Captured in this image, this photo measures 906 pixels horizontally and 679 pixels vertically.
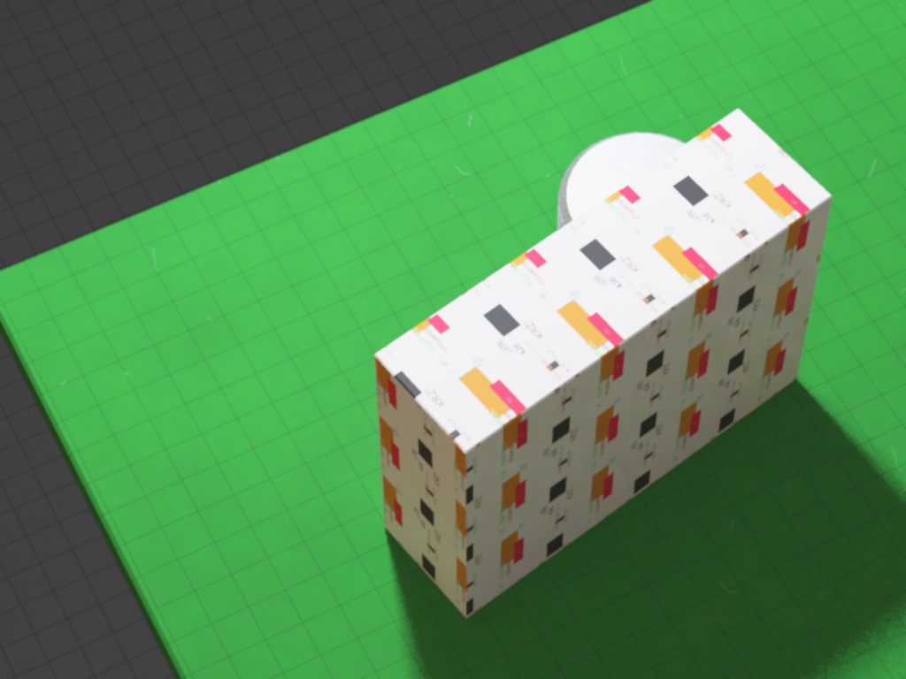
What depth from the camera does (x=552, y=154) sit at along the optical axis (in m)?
1.417

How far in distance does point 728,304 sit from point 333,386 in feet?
0.739

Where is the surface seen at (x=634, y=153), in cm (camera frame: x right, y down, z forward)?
(9.2, -9.4, 137.4)

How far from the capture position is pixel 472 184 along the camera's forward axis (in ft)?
4.616

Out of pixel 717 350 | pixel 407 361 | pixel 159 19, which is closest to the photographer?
pixel 407 361

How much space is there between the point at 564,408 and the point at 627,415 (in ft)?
0.200

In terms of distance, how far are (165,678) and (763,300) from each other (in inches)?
42.66

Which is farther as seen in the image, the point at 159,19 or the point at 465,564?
the point at 159,19

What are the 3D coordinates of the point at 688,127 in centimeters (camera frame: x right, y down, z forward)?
(12.4, -11.1, 142.5)

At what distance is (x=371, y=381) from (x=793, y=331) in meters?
0.210

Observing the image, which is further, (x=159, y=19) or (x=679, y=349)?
(x=159, y=19)

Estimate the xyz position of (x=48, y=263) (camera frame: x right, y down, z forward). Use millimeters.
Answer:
(-206, -39, 1383)

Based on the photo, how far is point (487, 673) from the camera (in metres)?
1.260

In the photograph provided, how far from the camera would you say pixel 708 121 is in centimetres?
142.7

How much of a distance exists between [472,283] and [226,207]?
13.5 cm

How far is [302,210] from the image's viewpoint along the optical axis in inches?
55.07

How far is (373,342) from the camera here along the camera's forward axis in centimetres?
135.6

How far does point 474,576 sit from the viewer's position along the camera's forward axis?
124.5 centimetres

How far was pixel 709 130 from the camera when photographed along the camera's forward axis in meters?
1.228

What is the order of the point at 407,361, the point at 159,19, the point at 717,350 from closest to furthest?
the point at 407,361 < the point at 717,350 < the point at 159,19

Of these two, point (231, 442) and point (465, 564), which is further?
point (231, 442)

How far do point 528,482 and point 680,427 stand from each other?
0.109 m

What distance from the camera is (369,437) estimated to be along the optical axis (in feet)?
4.355
